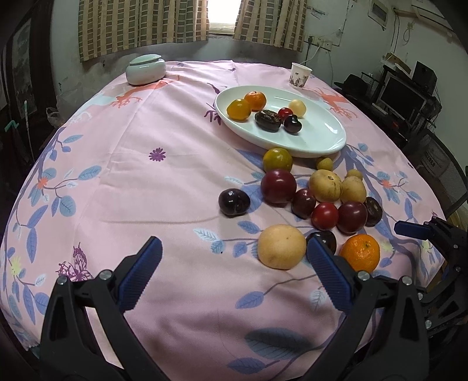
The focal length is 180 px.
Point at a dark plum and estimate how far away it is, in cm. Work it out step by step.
Pixel: (234, 202)
Opposite edges: (218, 205), (249, 198)
Size in the image = √((249 − 218)² + (205 − 198)²) = 32 px
Actual size ≈ 3.3 cm
Depth = focal length × actual size / size in the image = 180 × 3.3 / 32 = 18.6 cm
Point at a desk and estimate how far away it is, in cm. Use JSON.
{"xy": [132, 141], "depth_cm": 25.3}
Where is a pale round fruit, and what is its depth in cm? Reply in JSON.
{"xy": [281, 247], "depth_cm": 14.3}
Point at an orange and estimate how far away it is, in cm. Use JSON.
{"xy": [360, 253], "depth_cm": 13.2}
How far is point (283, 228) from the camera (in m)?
0.153
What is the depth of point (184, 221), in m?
0.176
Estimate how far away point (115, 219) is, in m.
0.164
